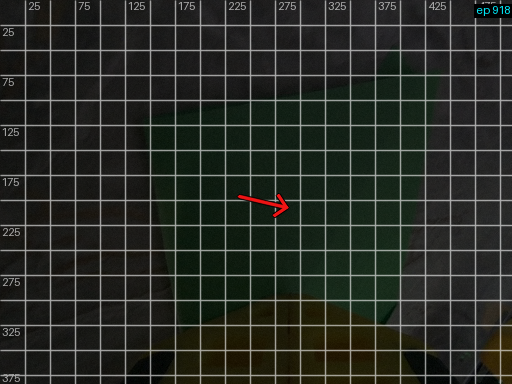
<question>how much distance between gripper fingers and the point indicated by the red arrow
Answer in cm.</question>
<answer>3.0</answer>
